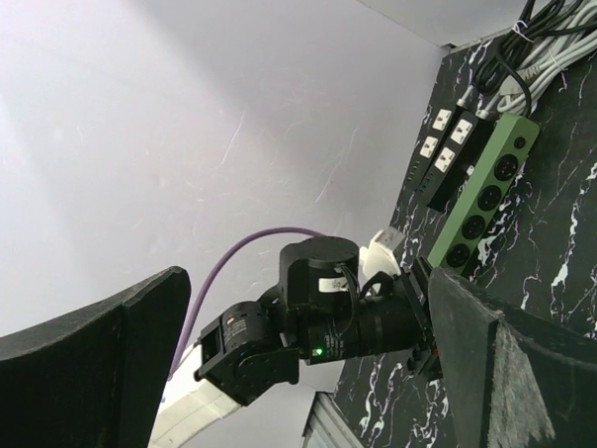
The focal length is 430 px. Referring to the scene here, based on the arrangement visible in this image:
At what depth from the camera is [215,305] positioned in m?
0.778

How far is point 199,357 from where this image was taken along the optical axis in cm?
39.6

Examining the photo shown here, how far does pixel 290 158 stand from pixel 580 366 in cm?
74.1

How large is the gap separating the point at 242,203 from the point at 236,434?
44.7 centimetres

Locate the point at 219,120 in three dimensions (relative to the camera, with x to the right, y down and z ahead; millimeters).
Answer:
(-132, -176, 739)

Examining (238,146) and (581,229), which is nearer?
(581,229)

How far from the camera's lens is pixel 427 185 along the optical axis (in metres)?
0.692

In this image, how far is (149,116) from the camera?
0.707 metres

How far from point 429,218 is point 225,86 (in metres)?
0.410

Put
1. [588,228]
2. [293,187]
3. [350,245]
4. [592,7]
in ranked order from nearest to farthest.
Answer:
1. [350,245]
2. [588,228]
3. [592,7]
4. [293,187]

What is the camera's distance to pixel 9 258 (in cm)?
67.2

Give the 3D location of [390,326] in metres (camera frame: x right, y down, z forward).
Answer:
(0.089, 0.098, 0.404)

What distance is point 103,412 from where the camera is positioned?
0.314ft

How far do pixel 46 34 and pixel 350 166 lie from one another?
526 mm

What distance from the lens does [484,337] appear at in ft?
0.306

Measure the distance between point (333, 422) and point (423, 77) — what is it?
0.693 metres

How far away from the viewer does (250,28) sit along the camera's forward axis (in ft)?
2.413

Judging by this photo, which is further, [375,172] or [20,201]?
[375,172]

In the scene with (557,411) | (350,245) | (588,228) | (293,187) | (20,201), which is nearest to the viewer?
(557,411)

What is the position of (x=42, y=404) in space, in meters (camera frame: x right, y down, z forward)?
(-0.044, 0.031, 0.076)

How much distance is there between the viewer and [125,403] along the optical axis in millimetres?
106

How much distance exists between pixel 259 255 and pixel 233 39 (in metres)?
0.376

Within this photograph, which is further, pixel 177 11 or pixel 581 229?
pixel 177 11
